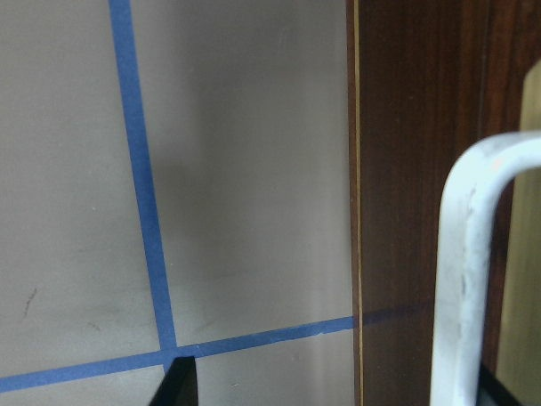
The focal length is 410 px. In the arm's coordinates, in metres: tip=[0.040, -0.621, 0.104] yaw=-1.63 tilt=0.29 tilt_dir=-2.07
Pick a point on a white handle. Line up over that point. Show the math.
White handle: pixel (479, 175)
Spot straight below the gripper: (262, 268)
Gap right in the picture ≈ 0.024 m
Gap up in the picture ≈ 0.079 m
Picture right, in the arm's axes = (cos(yaw), sin(yaw)) = (cos(-1.63), sin(-1.63)) = (-0.059, -0.998)
Picture up, in the arm's axes = (-sin(yaw), cos(yaw)) = (0.998, -0.059)
Move = gap right × picture right + gap up × picture up = 0.024 × (-0.059, -0.998) + 0.079 × (0.998, -0.059) = (0.077, -0.029) m
Target = tip + move = (0.040, -0.621) + (0.077, -0.029) = (0.117, -0.650) m
Length of the move = √(0.077² + (-0.029)²) = 0.082 m
Lined up before the move (within 0.02 m)? 0.082 ≥ 0.02, so no
